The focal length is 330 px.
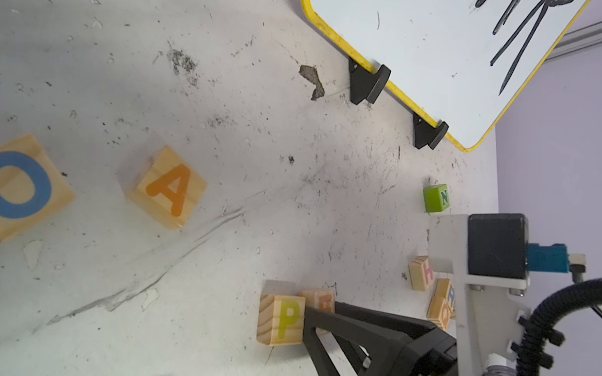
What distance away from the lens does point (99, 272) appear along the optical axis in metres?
0.15

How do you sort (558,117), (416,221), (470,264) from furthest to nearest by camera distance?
(558,117), (416,221), (470,264)

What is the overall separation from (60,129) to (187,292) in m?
0.10

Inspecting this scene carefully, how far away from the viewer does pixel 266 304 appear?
217 mm

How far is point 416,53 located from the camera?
337mm

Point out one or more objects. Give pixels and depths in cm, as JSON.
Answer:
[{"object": "tilted block", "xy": [442, 304], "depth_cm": 41.3}]

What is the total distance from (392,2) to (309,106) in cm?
10.8

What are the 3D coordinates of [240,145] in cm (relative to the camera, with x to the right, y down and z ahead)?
(-4.1, -2.6, 22.6)

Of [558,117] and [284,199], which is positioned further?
[558,117]

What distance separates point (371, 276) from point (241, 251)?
0.16 m

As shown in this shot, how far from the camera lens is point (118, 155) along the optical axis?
0.17 meters

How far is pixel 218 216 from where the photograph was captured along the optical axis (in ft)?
0.67

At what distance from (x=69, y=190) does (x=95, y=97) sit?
0.05 meters

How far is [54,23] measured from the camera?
15.4 cm

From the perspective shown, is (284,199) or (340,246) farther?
(340,246)

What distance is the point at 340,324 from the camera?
0.684 ft

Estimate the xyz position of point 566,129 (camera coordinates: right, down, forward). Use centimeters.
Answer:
(54.3, -11.0, 72.2)

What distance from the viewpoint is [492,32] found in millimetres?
379
